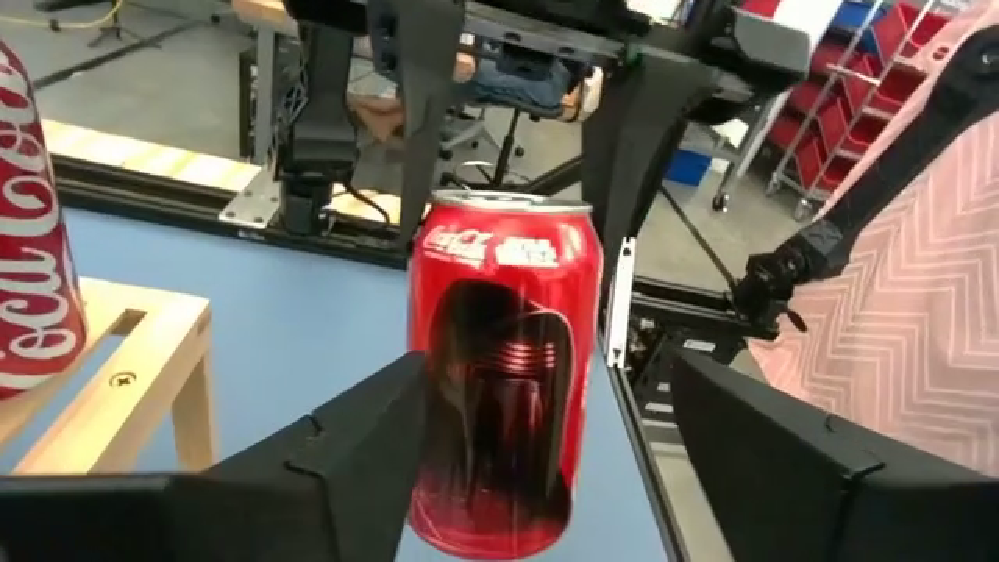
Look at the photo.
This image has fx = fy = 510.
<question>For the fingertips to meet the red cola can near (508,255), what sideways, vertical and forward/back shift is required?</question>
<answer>9 mm left, 19 mm up, 27 mm forward</answer>
